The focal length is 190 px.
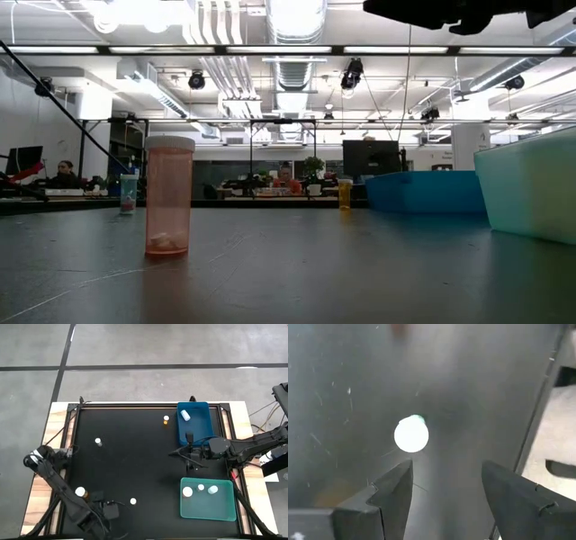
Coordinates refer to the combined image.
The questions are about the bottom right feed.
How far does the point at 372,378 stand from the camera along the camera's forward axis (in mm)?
205

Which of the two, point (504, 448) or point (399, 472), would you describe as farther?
point (504, 448)

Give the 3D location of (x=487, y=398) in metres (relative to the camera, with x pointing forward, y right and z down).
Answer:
(0.214, 0.061, -0.037)

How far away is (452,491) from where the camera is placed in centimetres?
23.5

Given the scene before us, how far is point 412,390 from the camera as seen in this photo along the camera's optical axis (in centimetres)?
20.9

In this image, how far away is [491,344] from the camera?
0.203 m

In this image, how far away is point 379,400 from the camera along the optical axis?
210 millimetres

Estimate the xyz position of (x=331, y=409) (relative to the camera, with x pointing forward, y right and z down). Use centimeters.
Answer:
(21.0, -10.9, -2.5)

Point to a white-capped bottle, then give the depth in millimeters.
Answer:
(412, 436), 157 millimeters

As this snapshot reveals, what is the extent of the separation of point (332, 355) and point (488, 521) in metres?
0.264

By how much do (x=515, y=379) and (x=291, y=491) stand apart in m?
0.288

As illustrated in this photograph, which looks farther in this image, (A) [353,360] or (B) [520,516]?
(A) [353,360]

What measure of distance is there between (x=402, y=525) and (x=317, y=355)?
0.197m

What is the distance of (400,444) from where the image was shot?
6.18 inches

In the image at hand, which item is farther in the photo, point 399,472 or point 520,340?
point 520,340

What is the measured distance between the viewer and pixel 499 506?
8.3 centimetres

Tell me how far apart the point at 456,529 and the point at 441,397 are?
16.7cm

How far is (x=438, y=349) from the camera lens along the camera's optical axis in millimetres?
202
